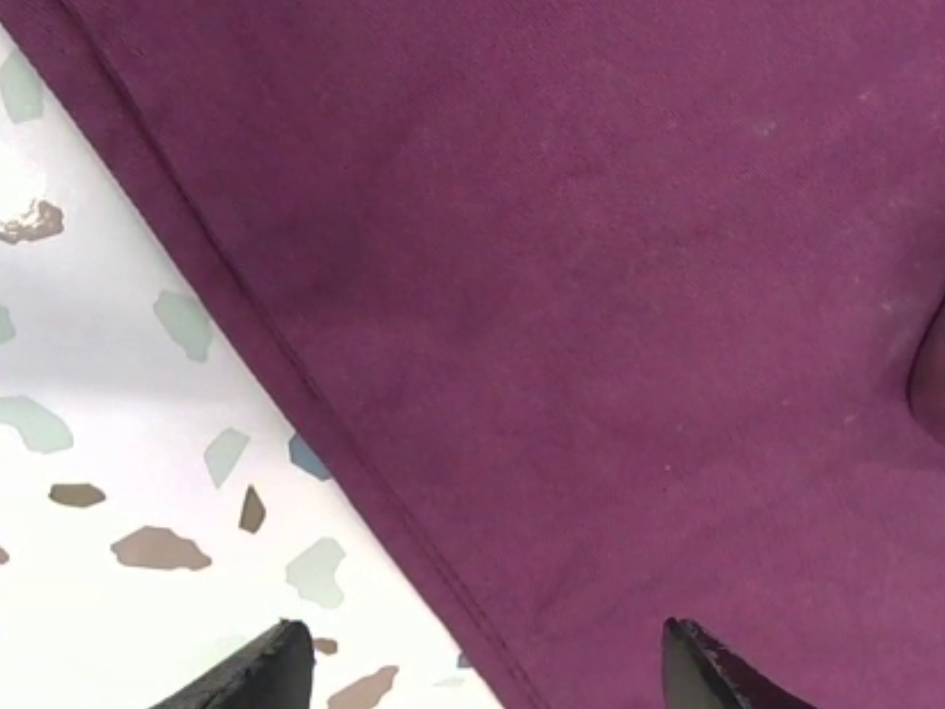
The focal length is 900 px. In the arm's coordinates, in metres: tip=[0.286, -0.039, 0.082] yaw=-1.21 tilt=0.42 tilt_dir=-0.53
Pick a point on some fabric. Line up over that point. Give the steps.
Fabric: pixel (581, 228)
Where the gripper would land: (397, 426)
Offset right in the picture ~ 0.043 m
Offset up in the picture ~ 0.041 m
Picture right, in the arm's axes = (cos(yaw), sin(yaw)) = (cos(-1.21), sin(-1.21)) = (0.353, -0.936)
Picture up, in the arm's axes = (-sin(yaw), cos(yaw)) = (0.936, 0.353)
Move = offset right * picture right + offset up * picture up = 0.043 * (0.353, -0.936) + 0.041 * (0.936, 0.353) = (0.054, -0.026) m
New position = tip + move = (0.286, -0.039) + (0.054, -0.026) = (0.340, -0.065) m
Length of the move = sqrt(0.054**2 + (-0.026)**2) = 0.060 m
Lined up before moving (within 0.02 m)? 0.060 >= 0.02, so no
